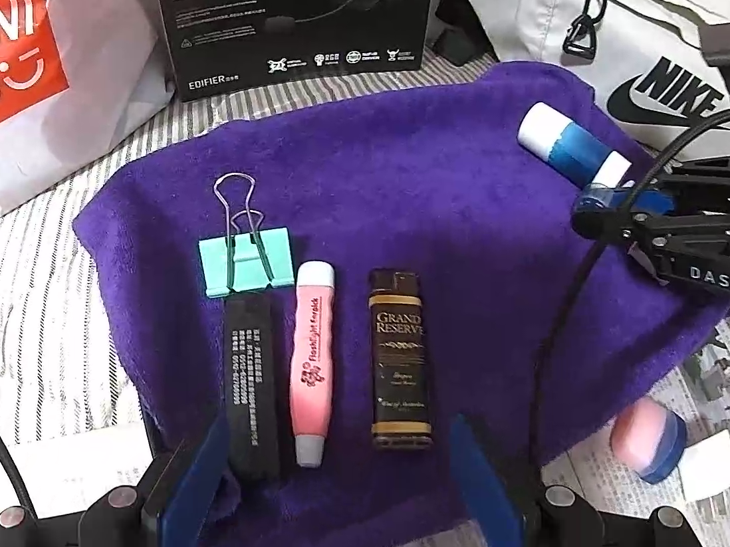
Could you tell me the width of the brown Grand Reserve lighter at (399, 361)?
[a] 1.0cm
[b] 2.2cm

[b]

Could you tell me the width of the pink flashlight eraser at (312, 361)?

1.7cm

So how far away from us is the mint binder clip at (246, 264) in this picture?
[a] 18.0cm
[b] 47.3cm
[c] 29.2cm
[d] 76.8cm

[a]

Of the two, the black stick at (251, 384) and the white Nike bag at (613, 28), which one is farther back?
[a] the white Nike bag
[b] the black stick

[a]

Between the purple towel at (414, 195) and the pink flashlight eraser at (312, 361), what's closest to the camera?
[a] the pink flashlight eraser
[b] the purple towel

[a]

